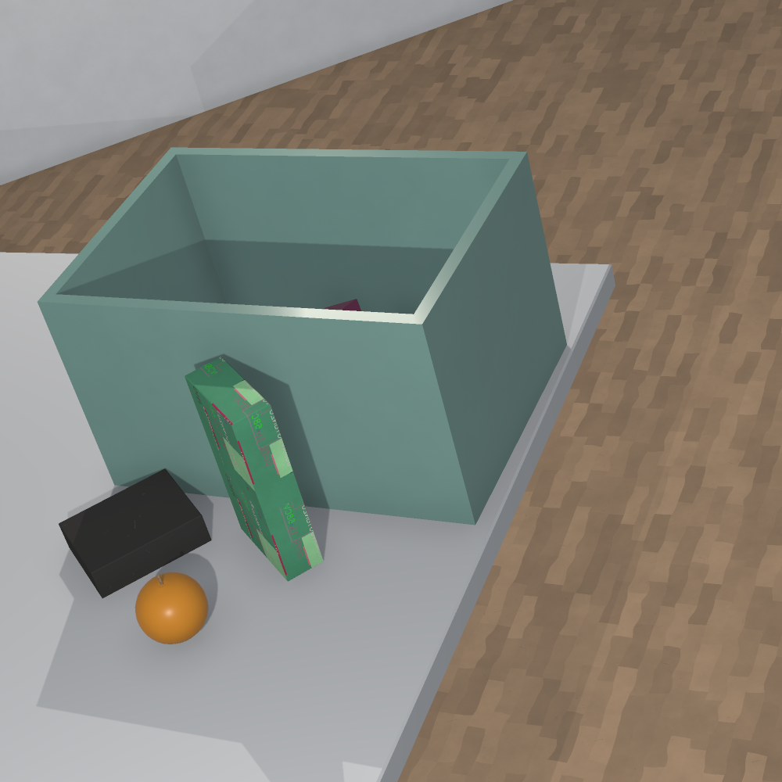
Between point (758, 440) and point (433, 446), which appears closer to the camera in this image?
point (433, 446)

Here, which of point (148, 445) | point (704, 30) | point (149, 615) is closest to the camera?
point (149, 615)

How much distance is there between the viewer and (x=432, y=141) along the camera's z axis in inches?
144.27

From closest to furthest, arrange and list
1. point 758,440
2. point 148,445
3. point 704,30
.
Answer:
point 148,445 < point 758,440 < point 704,30

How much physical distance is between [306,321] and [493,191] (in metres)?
0.217

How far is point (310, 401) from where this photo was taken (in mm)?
1534

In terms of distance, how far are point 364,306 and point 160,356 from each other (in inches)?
11.18

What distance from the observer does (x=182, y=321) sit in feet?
5.025

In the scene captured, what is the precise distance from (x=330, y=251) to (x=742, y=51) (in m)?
2.146

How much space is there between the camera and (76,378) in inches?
64.41

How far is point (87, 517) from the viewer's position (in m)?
1.634

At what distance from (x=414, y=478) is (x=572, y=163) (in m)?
2.021

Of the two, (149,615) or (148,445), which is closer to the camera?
(149,615)

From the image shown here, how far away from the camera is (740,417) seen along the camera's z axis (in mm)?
2757

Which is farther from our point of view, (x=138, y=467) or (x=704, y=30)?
(x=704, y=30)

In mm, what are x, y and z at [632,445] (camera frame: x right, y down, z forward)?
(376, 85, 2763)

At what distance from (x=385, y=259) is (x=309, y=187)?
10.2 centimetres

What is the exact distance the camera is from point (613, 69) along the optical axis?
12.253 ft

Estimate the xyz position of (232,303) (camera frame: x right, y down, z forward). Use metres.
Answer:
(-0.166, -0.092, 1.856)

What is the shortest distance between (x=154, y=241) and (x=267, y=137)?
2155 millimetres

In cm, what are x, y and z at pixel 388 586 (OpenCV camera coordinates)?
(-0.2, 16.7, 151.8)

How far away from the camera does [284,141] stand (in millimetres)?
3813

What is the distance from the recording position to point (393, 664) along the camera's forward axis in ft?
4.734
